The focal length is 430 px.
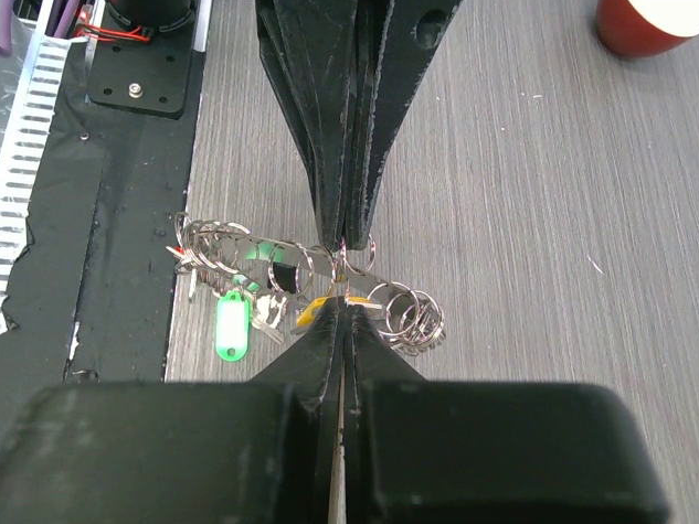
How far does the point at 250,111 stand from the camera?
36.3cm

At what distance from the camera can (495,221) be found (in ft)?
1.289

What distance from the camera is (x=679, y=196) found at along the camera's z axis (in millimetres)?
459

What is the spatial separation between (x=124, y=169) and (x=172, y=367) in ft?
0.500

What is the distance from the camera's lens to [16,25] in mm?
334

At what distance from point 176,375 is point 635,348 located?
1.293 ft

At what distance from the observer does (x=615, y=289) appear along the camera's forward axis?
15.95 inches

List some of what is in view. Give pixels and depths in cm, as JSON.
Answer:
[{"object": "green tag", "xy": [230, 325], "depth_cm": 31.2}]

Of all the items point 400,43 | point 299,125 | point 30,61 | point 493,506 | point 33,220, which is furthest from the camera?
point 30,61

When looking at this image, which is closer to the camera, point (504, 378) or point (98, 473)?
point (98, 473)

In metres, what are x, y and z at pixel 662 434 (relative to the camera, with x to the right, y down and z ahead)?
(0.275, 0.151, 0.375)

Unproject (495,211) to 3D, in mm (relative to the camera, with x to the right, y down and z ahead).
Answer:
(134, -47, 396)

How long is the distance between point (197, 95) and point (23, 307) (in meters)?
0.203

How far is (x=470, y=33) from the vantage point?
0.449 meters

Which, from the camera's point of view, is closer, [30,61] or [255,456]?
[255,456]

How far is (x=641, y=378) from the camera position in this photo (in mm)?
385

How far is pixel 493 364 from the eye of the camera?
354mm

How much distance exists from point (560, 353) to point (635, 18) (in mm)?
355
